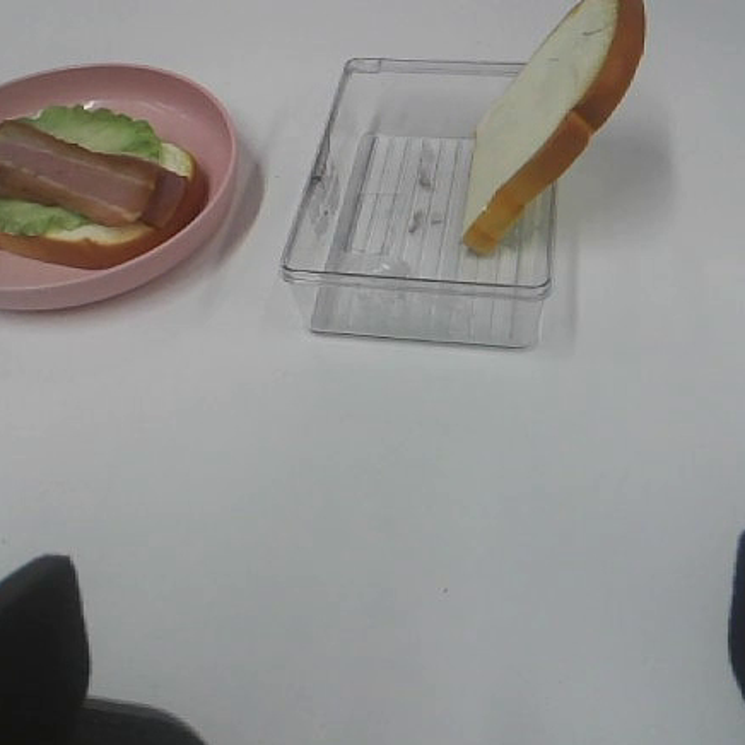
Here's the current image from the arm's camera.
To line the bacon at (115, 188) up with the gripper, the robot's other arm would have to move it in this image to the right.
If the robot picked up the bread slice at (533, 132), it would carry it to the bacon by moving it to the left in the frame.
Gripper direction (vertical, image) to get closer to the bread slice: up.
